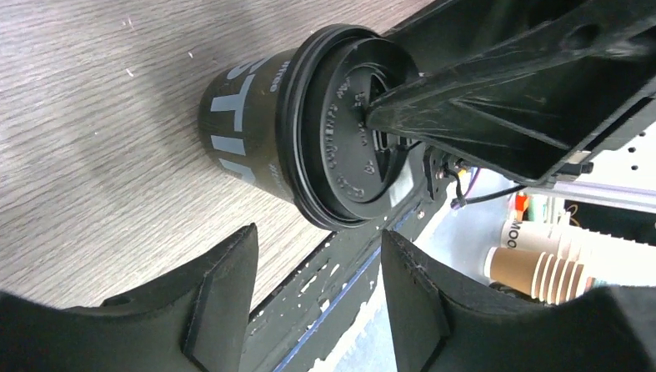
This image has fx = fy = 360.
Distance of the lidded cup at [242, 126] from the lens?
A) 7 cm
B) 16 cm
B
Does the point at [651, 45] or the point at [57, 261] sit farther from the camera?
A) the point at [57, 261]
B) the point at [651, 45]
A
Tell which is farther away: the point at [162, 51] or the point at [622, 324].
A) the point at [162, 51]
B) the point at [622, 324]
A
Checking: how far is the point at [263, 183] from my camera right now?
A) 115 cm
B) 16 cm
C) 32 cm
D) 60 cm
B
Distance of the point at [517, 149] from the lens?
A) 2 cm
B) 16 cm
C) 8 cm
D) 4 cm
B
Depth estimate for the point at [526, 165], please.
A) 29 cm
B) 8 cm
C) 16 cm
C
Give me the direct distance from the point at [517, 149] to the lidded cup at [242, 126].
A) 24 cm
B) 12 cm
B
